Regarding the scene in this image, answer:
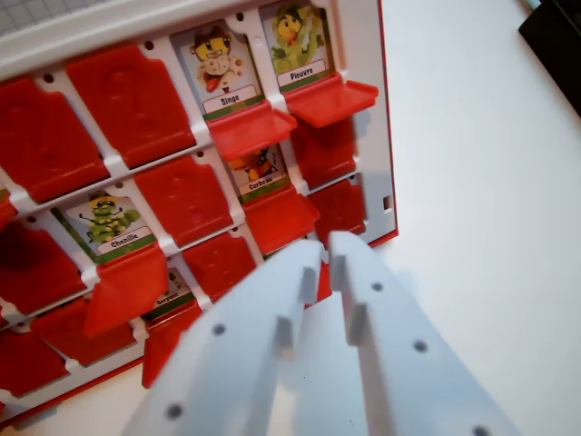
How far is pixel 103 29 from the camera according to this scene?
0.091m

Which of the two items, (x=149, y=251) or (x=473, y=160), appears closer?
(x=149, y=251)

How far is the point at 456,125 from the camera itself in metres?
0.214

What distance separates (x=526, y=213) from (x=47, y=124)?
24.9 cm

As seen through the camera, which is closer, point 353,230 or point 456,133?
point 353,230

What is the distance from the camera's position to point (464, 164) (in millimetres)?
207

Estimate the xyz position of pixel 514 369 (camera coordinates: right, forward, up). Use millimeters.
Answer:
(124, 176, -90)

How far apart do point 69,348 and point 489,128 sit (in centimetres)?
26.9

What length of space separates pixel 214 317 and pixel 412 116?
0.195 metres

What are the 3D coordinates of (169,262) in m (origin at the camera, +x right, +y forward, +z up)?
(-0.055, 0.139, -0.024)

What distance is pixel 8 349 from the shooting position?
126mm

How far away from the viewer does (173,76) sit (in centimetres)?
10.6

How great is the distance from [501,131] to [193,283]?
22.0 centimetres

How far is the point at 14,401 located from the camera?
13.7cm

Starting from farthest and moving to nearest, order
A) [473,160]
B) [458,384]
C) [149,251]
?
1. [473,160]
2. [149,251]
3. [458,384]

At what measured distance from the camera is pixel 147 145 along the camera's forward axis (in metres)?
0.110

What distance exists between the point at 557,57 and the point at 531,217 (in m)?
0.122

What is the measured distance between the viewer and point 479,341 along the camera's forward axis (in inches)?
7.04

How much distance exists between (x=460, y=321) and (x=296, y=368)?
0.097m

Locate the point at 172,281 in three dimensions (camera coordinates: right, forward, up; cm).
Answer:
(-5.7, 14.8, -3.4)

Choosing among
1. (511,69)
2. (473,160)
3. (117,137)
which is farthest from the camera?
(511,69)

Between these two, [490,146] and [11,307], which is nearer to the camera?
[11,307]

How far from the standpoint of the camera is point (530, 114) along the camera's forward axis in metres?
0.221
